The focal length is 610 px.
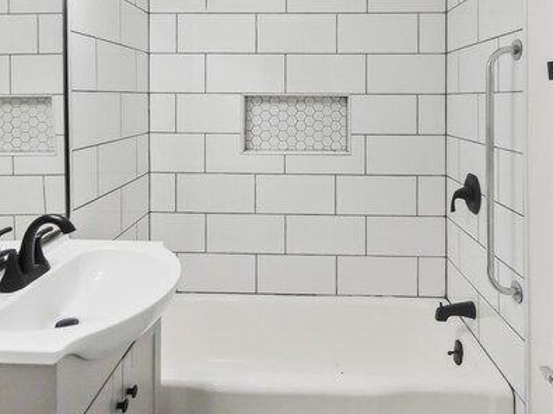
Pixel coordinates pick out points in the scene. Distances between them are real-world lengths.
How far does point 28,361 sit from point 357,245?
6.15 ft

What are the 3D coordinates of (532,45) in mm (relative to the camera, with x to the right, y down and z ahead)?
(690, -435, 1602)

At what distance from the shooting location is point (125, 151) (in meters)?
2.45

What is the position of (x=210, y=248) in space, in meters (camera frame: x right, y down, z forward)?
(-0.30, 0.19, 2.82)

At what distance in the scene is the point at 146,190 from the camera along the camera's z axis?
2.75 m

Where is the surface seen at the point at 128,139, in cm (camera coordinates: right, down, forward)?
(-60, -28, 247)

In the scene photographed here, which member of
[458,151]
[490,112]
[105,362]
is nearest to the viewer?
[105,362]

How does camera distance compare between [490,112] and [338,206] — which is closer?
[490,112]

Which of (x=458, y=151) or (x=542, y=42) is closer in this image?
(x=542, y=42)

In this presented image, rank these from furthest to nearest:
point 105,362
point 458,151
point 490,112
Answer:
point 458,151 > point 490,112 > point 105,362

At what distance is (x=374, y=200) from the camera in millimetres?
2716

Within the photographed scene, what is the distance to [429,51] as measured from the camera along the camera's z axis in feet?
8.58

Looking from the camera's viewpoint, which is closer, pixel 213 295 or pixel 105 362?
pixel 105 362

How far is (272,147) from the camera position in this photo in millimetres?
2784

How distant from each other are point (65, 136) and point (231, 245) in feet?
3.69

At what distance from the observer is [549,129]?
4.89ft

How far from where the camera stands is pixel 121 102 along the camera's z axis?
7.74 feet

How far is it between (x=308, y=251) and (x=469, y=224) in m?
0.76

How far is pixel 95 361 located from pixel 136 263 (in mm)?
434

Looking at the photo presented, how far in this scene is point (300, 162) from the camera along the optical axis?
2.73 metres

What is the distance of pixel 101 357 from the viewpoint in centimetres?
127

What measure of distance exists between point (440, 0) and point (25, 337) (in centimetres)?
219

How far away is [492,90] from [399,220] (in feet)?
3.22
